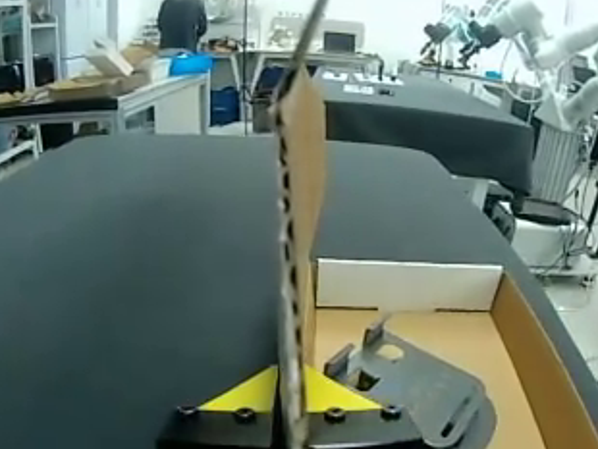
pixel (251, 43) depth from viewpoint (metres) ... 4.24
pixel (350, 440) depth from viewpoint (metres) ... 0.07
pixel (334, 78) depth from viewpoint (metres) ... 1.64
pixel (80, 264) depth from viewpoint (metres) ... 0.33
pixel (444, 26) depth from viewpoint (metres) ... 1.83
pixel (45, 211) depth from viewpoint (metres) ... 0.43
range to pixel (568, 187) (metres) ... 1.66
